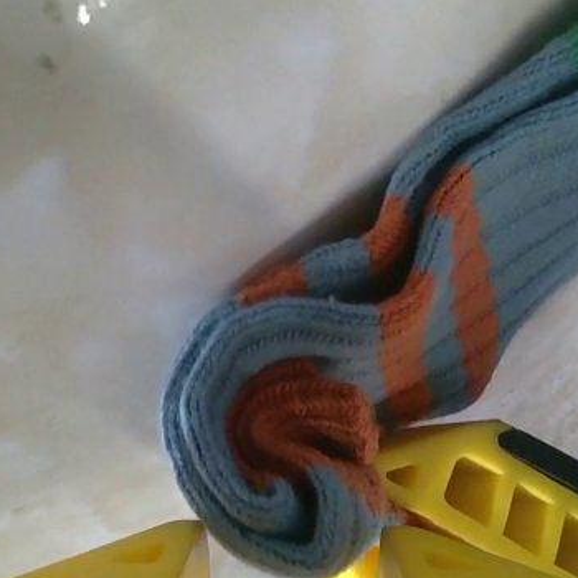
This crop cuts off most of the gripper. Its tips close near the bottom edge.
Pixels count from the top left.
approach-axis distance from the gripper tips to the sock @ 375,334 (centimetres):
2.5
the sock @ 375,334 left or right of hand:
right
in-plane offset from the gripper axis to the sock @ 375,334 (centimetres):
1.3 right, 2.3 up
